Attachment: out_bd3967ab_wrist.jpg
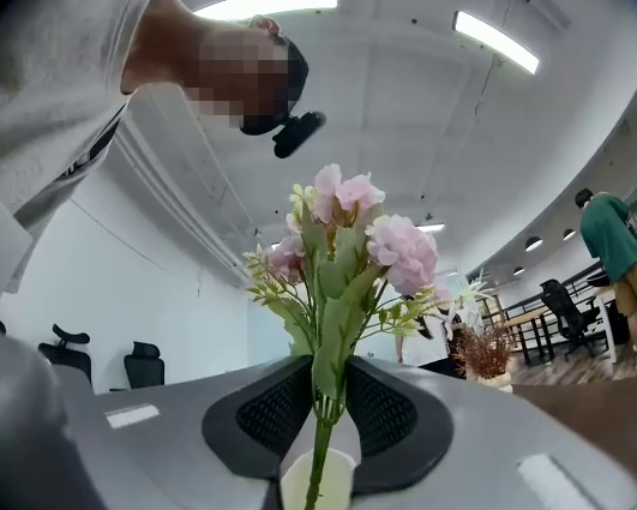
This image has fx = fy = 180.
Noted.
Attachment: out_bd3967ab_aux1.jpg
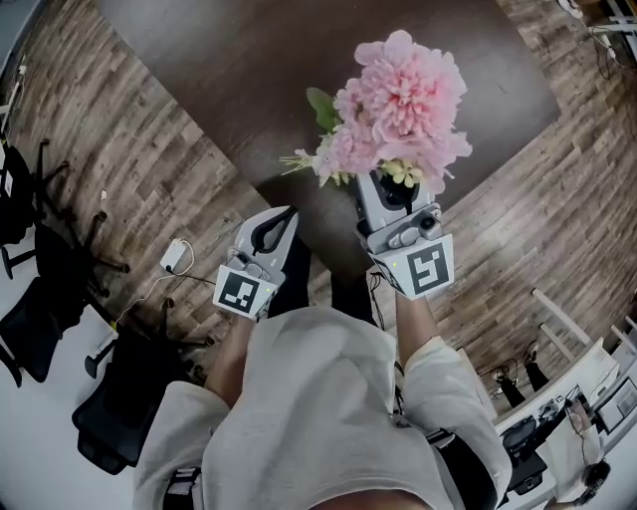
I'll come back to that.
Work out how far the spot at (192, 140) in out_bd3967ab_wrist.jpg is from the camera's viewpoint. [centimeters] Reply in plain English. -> About 214 centimetres.
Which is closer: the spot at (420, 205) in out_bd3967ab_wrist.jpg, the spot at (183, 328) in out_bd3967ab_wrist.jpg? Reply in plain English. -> That would be the spot at (183, 328) in out_bd3967ab_wrist.jpg.
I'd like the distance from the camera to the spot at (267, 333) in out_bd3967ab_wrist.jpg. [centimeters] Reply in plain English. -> Maybe 350 centimetres.
